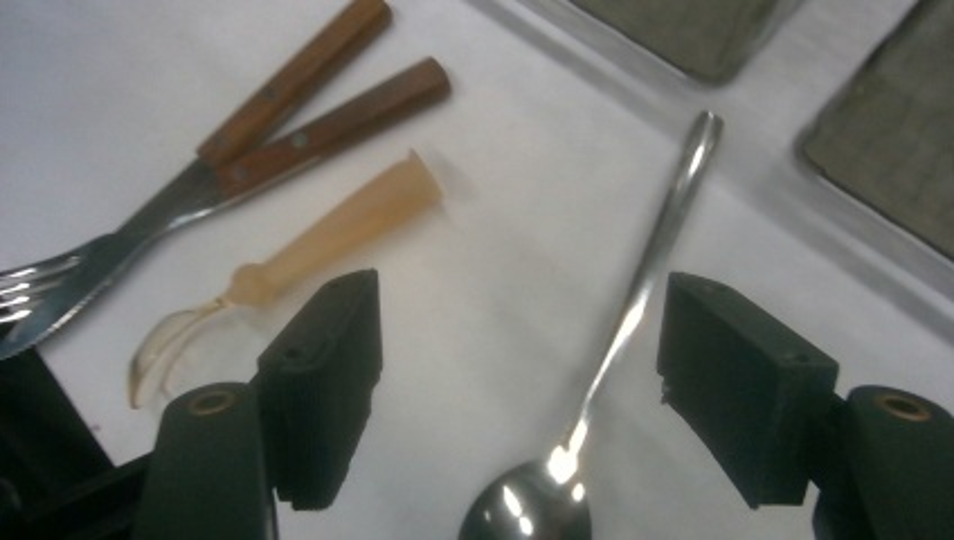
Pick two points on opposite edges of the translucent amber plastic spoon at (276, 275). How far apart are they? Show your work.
Physical span ≈ 11.8 cm
Edges: (129, 378), (428, 171)
Span in pixels = √((428 − 129)² + (378 − 171)²) = 364 px
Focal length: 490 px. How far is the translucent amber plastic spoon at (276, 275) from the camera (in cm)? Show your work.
Depth = focal length × physical span ÷ span in pixels = 490 × 11.8 ÷ 364 = 15.9 cm
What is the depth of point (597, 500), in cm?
15.0
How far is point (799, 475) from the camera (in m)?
0.069
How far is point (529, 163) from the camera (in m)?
0.183
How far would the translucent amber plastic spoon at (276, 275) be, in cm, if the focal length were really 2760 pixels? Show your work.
Depth = focal length × physical span ÷ span in pixels = 2760 × 11.8 ÷ 364 = 89.5 cm
